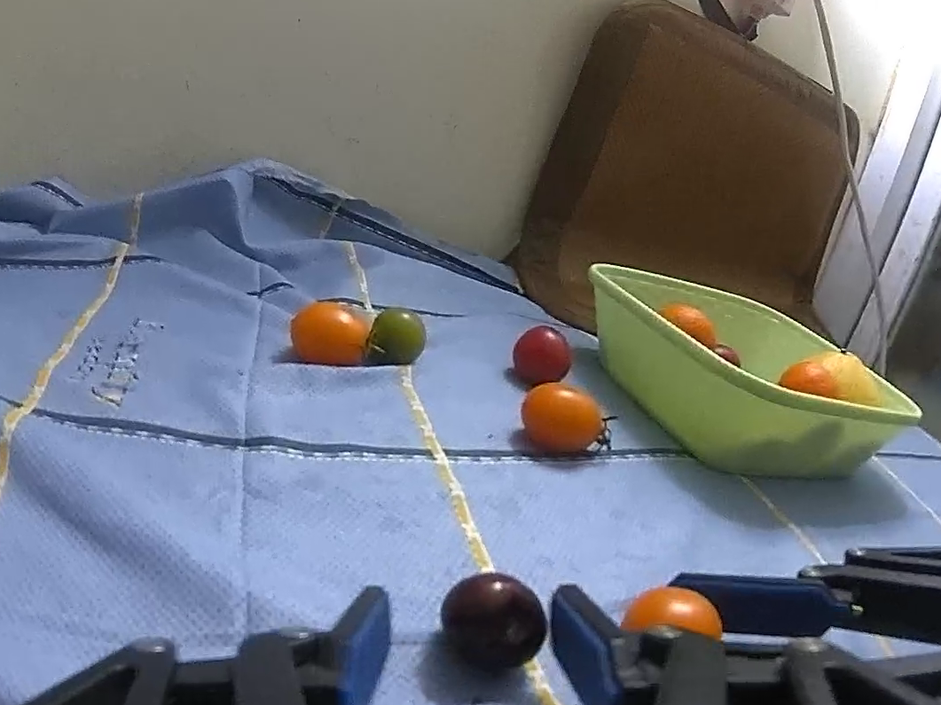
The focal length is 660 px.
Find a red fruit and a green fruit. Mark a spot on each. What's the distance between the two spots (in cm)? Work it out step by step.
Red fruit: pixel (540, 353), depth ≈ 32.2 cm
Green fruit: pixel (397, 336), depth ≈ 29.8 cm
Gap in the image plane ≈ 6.7 cm
Depth gap = 32.2 - 29.8 = 2.4 cm
Distance = √(gap in the image plane² + depth gap²) = √(6.7² + 2.4²) = 7.1 cm
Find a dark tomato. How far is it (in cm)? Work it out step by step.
Position in the image: (490, 616)
Opposite edges: (456, 584), (530, 658)
Apparent size = √((530 - 456)² + (658 - 584)²) = 105 px
Physical size ≈ 2.6 cm
Depth = focal length · physical size / apparent size = 660 · 2.6 / 105 = 16.3 cm
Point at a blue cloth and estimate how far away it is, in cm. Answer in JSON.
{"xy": [199, 489], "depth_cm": 19.4}
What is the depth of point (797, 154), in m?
0.549
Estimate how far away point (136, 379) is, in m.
0.235
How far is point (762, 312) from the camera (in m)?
0.438
